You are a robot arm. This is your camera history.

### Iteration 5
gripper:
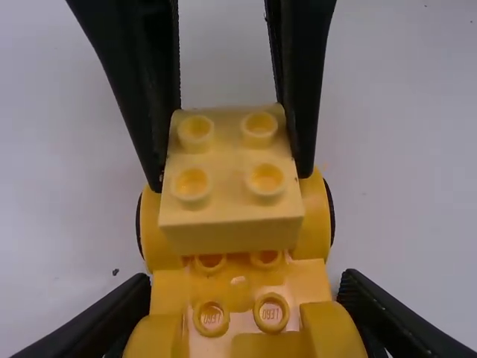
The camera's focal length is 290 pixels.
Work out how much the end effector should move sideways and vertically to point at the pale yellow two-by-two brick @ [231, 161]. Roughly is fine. Left: 0 centimeters, up: 5 centimeters

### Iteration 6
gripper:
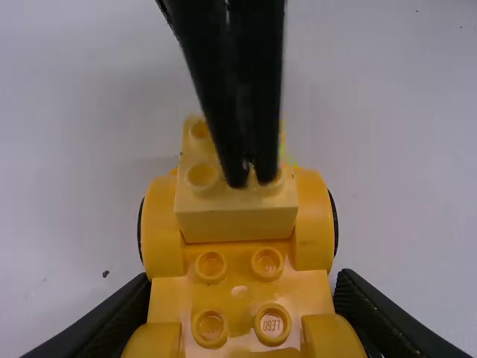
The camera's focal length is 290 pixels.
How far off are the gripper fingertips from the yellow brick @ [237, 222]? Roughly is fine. Roughly 3 centimeters

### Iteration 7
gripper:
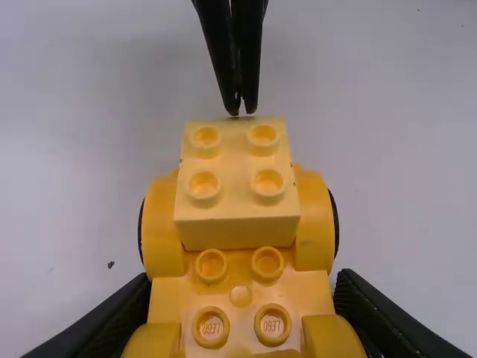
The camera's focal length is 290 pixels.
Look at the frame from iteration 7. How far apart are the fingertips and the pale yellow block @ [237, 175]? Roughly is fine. Roughly 4 centimeters
